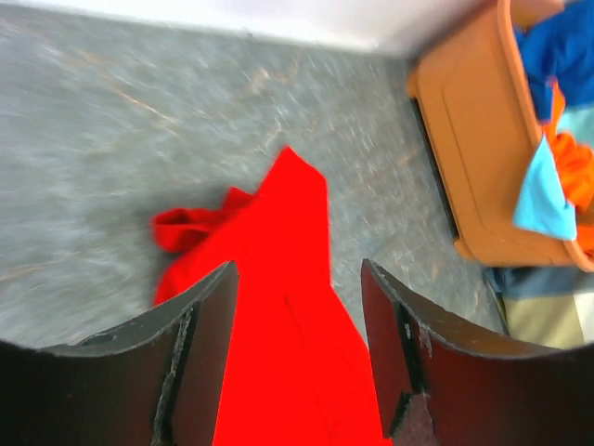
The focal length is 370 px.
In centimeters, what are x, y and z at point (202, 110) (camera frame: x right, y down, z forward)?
(-10.0, -11.4, 36.5)

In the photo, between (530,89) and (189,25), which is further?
(530,89)

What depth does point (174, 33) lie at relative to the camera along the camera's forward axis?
36.1 centimetres

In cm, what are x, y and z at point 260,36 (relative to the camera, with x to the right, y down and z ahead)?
(-4.9, -21.8, 42.2)

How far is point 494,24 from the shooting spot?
0.438 meters

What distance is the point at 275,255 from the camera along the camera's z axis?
375 millimetres

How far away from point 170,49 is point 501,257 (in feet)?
1.660

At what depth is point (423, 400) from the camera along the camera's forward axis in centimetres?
7.2

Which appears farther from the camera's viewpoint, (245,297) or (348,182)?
(348,182)

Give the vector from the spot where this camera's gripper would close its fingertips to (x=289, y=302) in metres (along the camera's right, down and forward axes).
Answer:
(-0.012, 0.061, 0.220)

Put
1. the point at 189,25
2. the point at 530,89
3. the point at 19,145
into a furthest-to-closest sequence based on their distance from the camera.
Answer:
the point at 530,89
the point at 189,25
the point at 19,145

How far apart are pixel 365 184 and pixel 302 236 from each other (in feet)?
0.438

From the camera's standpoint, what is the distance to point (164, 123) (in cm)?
34.0

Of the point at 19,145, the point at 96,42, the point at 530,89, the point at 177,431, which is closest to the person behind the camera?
the point at 177,431

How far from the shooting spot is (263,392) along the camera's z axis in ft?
1.086

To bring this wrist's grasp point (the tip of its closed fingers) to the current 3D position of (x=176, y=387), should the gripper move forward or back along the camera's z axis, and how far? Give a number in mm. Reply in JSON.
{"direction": "back", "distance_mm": 71}

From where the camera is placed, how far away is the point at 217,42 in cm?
38.7

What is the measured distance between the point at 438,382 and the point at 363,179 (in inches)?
16.89

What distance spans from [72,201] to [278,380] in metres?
0.238

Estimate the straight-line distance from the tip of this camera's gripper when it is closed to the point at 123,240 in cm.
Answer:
21.5

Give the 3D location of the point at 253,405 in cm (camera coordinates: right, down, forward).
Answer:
(-4.4, 16.3, 32.6)

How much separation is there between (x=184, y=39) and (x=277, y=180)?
6.70 inches

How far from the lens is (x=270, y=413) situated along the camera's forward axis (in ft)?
1.105

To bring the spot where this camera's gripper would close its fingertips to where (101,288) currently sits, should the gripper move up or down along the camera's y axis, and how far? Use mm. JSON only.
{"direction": "down", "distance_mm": 33}

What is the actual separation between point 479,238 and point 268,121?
349mm

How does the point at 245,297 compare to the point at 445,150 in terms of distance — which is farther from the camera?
the point at 445,150

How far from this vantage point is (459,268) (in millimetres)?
573
